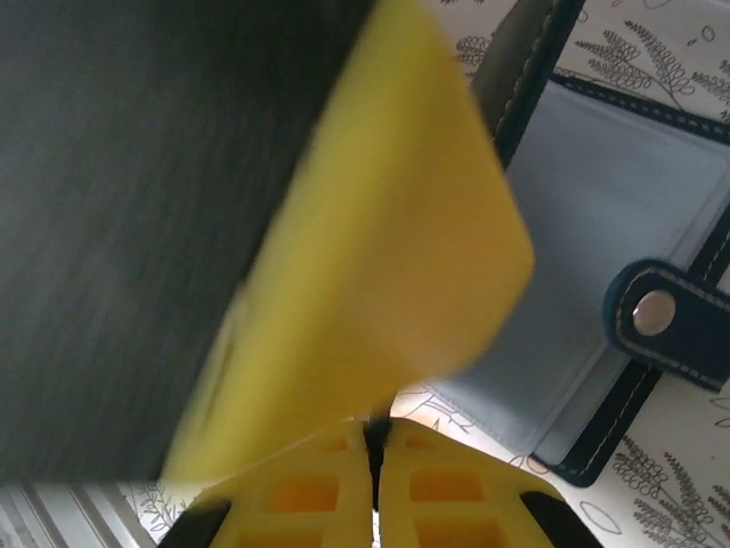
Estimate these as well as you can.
| extra camera distance the open card holder near column 616, row 194 compared to the point at column 265, row 480 | 61 millimeters |
| extra camera distance the point at column 456, row 391 compared to the point at column 391, row 486 | 79 millimeters |
| extra camera distance the point at column 61, row 526 compared to the point at column 639, row 148 | 98 millimeters |
| the open card holder near column 616, row 194 ↔ the point at column 265, row 480 distance | 119 millimeters |
